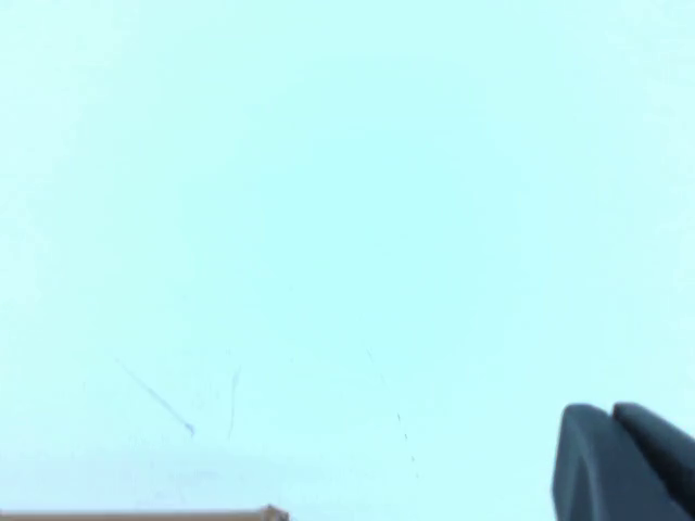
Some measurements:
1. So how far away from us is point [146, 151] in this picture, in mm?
613 millimeters or so.
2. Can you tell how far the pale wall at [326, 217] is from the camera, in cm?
Its depth is about 62.1 centimeters.
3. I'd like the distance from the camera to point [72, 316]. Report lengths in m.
Roughly 0.625 meters from the viewpoint.
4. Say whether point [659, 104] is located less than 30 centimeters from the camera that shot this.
no
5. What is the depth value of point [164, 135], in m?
I'd estimate 0.611 meters.
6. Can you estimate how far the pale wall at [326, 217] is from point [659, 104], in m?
My estimate is 0.326 meters.
